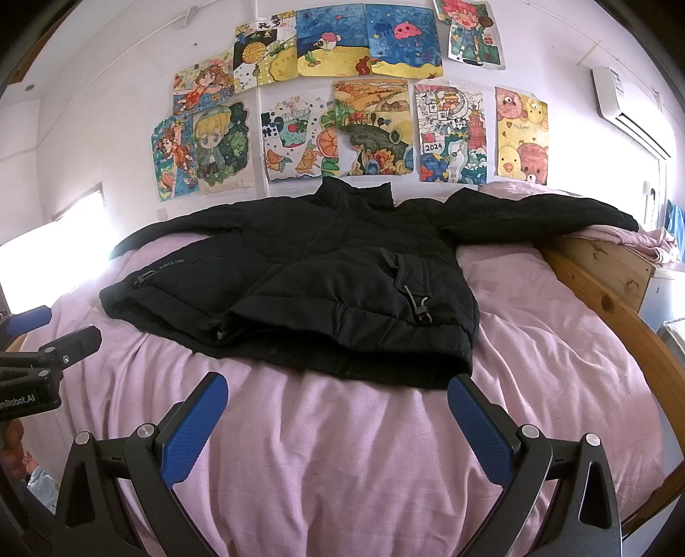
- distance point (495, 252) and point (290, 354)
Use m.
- 0.407 meters.
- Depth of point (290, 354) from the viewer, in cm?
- 21.4 centimeters.
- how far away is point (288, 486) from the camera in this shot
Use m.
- 0.132 meters.
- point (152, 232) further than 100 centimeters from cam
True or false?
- False.
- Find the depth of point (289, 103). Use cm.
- 71.2 centimeters.
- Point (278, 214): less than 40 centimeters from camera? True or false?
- False.
